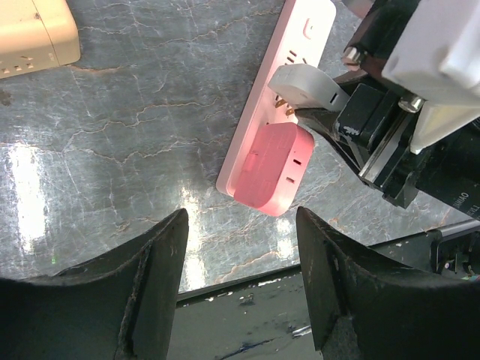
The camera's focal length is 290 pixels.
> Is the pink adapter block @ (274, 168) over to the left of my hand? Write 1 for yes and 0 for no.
0
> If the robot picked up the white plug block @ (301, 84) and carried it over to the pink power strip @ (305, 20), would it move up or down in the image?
up
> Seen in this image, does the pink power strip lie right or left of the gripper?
right
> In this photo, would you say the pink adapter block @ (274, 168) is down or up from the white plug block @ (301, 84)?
down
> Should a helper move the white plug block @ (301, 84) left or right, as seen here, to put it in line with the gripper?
left
